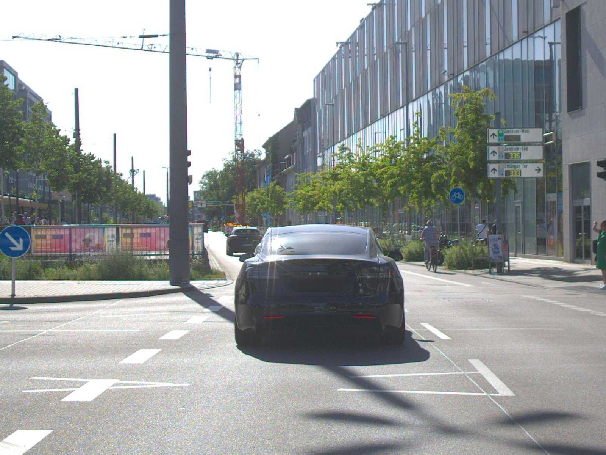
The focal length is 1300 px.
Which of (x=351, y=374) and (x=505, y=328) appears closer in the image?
(x=351, y=374)

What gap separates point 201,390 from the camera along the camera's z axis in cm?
1128

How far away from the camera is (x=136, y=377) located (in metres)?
12.3

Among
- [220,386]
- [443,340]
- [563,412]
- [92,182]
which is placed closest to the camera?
[563,412]

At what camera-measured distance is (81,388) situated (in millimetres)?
11467

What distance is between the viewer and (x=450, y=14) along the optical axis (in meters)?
72.3

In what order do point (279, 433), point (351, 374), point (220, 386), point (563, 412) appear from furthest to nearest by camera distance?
point (351, 374) → point (220, 386) → point (563, 412) → point (279, 433)

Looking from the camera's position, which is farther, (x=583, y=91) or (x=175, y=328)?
(x=583, y=91)

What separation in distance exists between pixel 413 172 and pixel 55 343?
42568 mm

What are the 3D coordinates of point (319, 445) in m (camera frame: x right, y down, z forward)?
(0.11, 1.43, 8.56)

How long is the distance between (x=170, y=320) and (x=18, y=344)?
14.3ft

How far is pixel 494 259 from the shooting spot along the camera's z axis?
46.6 metres

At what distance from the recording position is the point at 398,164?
6688cm

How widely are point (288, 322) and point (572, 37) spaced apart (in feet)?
118

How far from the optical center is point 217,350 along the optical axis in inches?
587

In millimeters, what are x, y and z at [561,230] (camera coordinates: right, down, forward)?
(10053, 114, 50304)

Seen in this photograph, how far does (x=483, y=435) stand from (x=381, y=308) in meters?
5.22

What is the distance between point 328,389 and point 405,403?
107 centimetres

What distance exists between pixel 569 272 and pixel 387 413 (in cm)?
3135

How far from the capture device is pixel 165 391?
1135cm

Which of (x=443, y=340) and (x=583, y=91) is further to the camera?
(x=583, y=91)

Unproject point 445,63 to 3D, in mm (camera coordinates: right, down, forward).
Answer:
(8159, -9356, 74373)

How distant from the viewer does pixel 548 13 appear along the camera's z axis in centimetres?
5205
